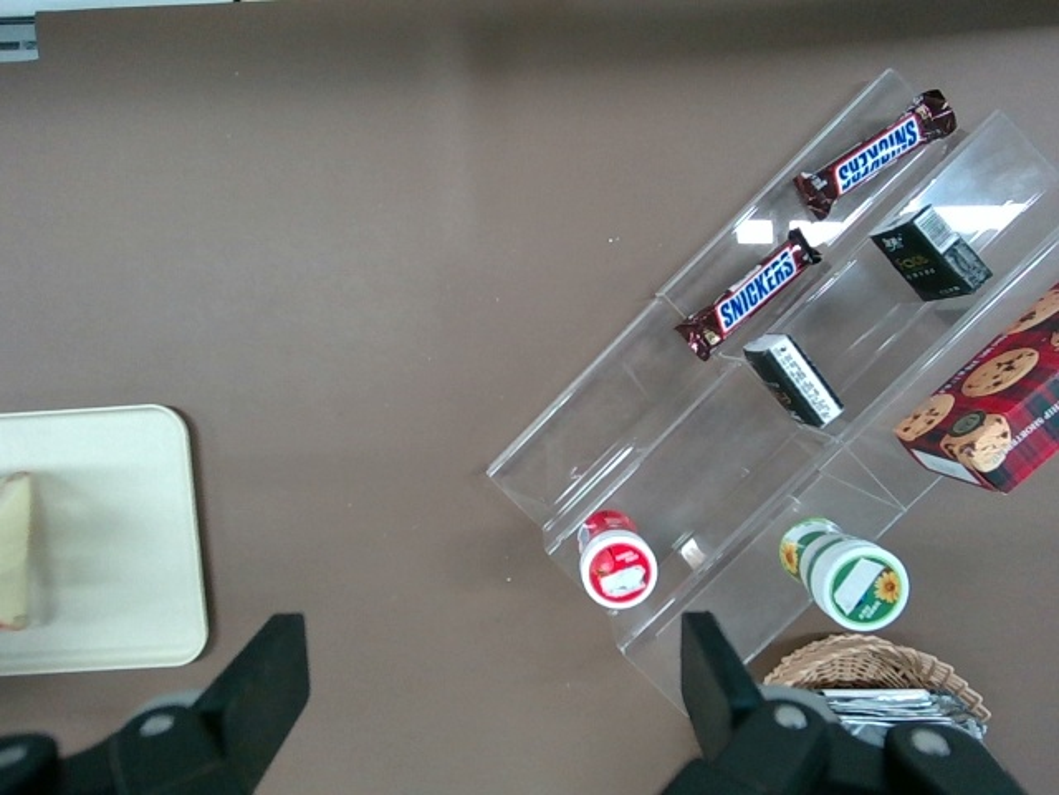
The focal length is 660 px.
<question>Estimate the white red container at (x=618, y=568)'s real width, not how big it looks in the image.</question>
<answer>47 millimetres.</answer>
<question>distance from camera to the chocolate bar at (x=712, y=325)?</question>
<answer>533 millimetres.</answer>
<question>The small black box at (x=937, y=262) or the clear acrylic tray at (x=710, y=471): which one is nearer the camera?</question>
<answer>The small black box.</answer>
